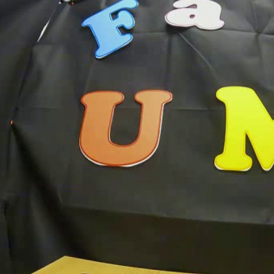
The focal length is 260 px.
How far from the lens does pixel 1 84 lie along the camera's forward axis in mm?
793

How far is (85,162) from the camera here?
775mm

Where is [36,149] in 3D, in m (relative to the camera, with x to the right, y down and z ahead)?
(-0.322, 0.034, 0.793)

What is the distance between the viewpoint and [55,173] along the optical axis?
776 mm

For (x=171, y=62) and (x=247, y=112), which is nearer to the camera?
(x=247, y=112)

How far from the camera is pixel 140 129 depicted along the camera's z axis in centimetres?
77.7

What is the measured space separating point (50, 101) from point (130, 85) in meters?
0.274

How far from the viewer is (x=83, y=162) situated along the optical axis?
0.776 metres

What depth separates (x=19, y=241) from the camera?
733 millimetres

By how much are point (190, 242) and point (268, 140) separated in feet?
1.300

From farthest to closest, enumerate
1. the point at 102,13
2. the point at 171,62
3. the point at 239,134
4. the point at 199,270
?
the point at 102,13 > the point at 171,62 > the point at 239,134 > the point at 199,270

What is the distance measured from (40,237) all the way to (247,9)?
3.912 ft

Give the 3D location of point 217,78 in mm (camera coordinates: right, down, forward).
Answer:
(244, -217, 770)

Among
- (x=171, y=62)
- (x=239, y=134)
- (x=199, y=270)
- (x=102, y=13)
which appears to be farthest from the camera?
(x=102, y=13)

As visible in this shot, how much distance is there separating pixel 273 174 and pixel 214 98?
30.6 cm

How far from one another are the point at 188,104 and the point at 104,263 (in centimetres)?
57.5

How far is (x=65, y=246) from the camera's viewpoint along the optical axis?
73.4 cm

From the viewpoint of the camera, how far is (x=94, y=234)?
70.1 cm

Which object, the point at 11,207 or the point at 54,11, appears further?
the point at 54,11

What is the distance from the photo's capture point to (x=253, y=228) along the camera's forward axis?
603 mm

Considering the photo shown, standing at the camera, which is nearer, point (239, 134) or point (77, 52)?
point (239, 134)

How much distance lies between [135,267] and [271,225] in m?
0.397

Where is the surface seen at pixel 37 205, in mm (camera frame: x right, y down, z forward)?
(-327, 236, 767)
